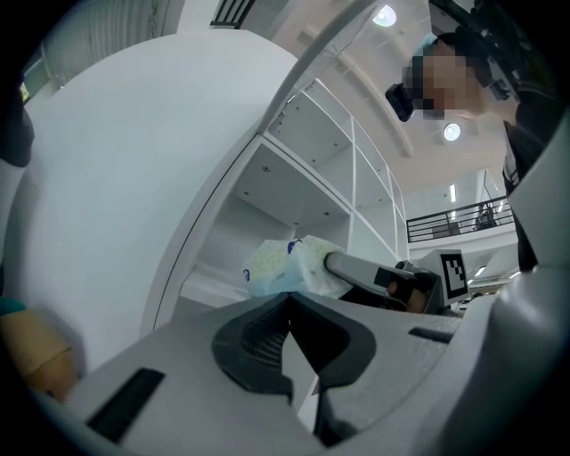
Input: What depth would a depth sensor at the camera report for the surface at <211, 248>? Round it. Say it as you would aloud.
Output: Thirty-four centimetres
Input: how much farther is the surface at <257, 170> compared to the surface at <371, 281>
Round it. Say it as you would aloud.
Output: Fourteen centimetres
Input: From the camera, how far is the surface at <283, 113>? Round it. Say it as you would aloud.
Output: Twenty-four centimetres
Input: Which is nearer to us in this shot, the surface at <262, 186> or the surface at <253, 240>?
Output: The surface at <262, 186>
Input: Straight-line distance, the surface at <253, 240> to the surface at <283, 113>? Round it. Say it as you would aloud.
Output: Thirty-five centimetres
